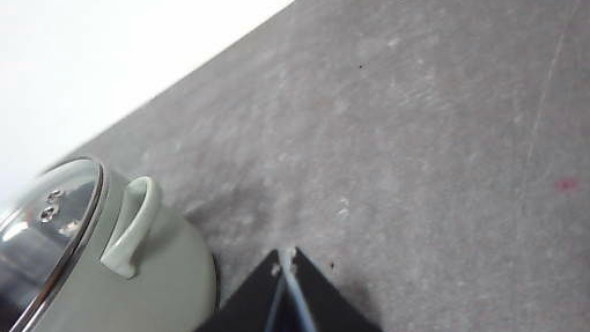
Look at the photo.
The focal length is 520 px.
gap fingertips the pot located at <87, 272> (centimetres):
22.7
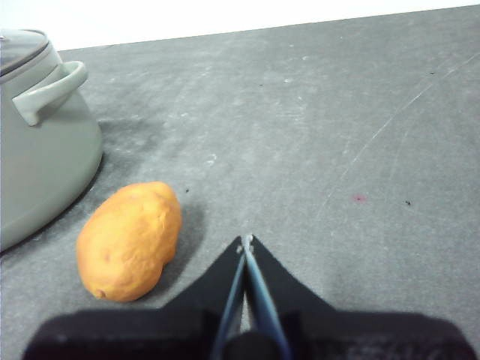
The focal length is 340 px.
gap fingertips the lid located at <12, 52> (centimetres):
26.5
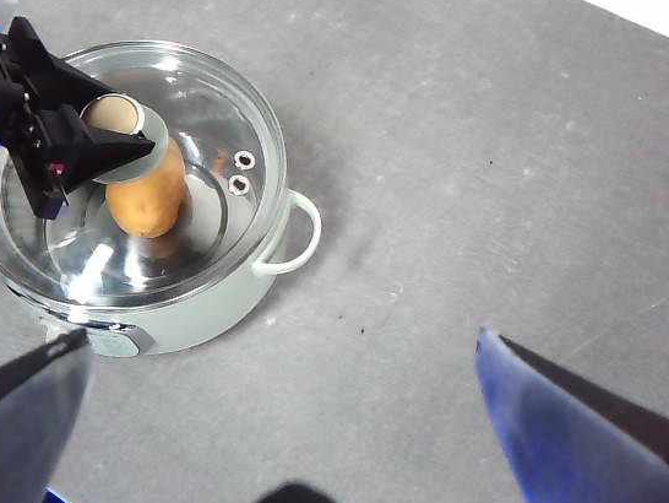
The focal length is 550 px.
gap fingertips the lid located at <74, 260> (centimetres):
41.3
